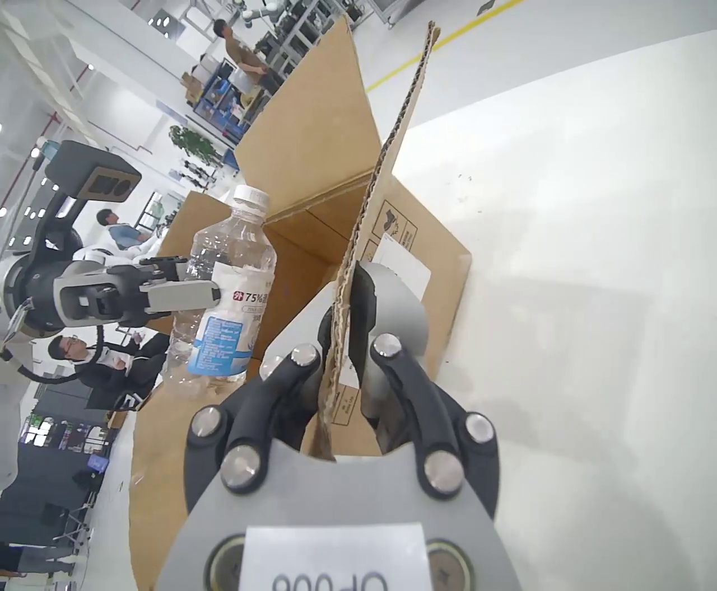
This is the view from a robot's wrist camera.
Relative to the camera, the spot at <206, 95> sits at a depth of 165.8 in.
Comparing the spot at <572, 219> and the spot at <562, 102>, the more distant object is the spot at <562, 102>.
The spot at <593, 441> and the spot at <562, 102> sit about 14.6 in from each other.
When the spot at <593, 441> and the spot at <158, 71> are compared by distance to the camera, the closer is the spot at <593, 441>.
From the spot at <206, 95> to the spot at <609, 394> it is 224.8 in.
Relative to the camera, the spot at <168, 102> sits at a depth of 163.0 in.
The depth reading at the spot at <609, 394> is 7.3 in.
